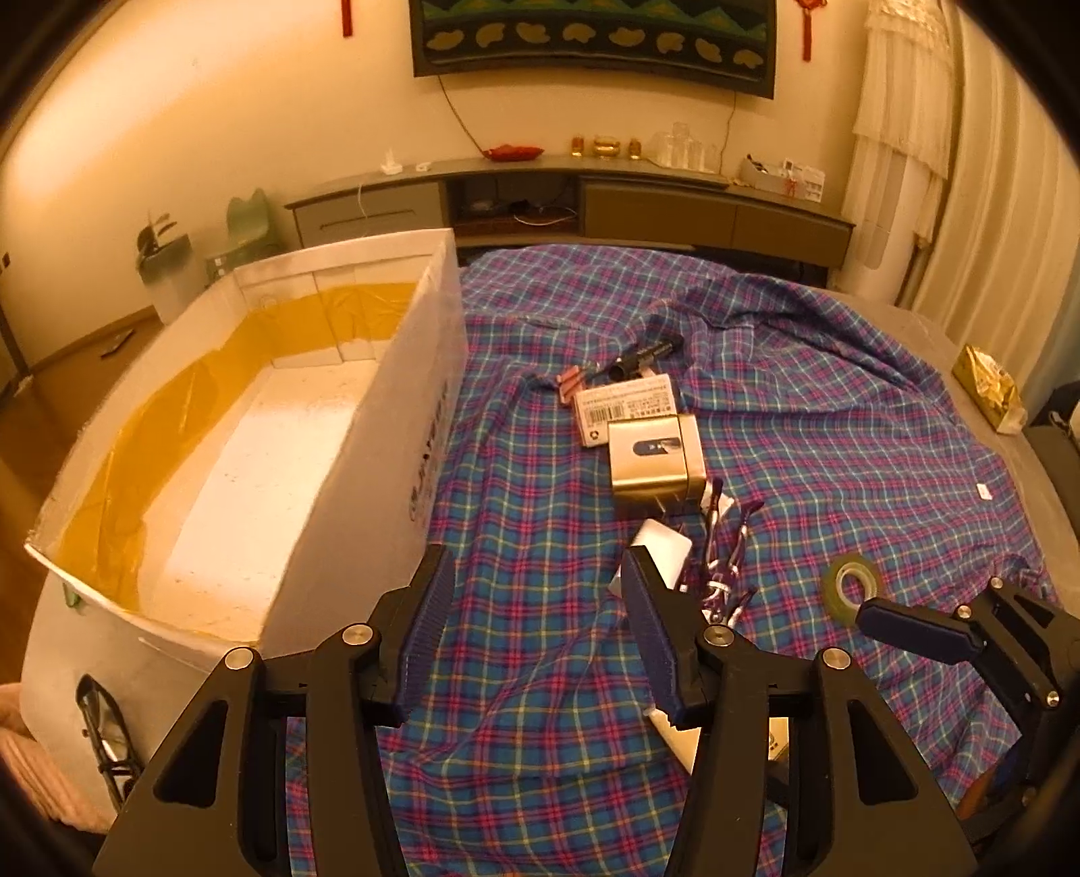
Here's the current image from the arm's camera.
1. Would the gripper, opening to 9 cm, be wide enough for the box @ <658, 458>?
Yes.
2. Considering the location of the plaid cloth @ <526, 762>, what displacement along the camera's left/right, up/down and forward/back would the box @ <658, 458> need to reach it?
6.9 cm to the left, 12.3 cm down, 7.9 cm back.
